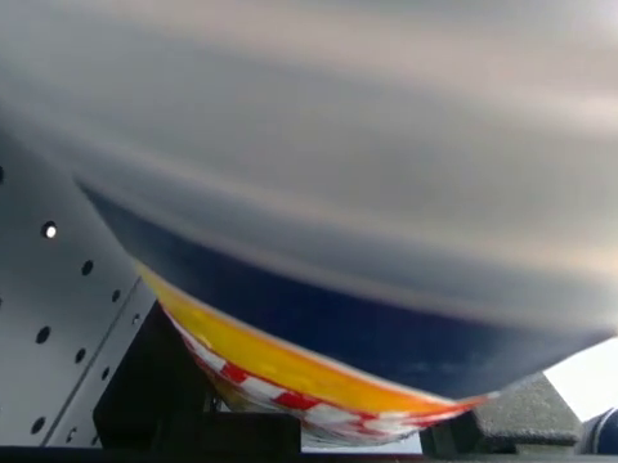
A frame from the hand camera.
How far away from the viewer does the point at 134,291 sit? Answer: 0.169 m
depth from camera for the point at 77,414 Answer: 0.154 m
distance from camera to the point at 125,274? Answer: 0.159 m
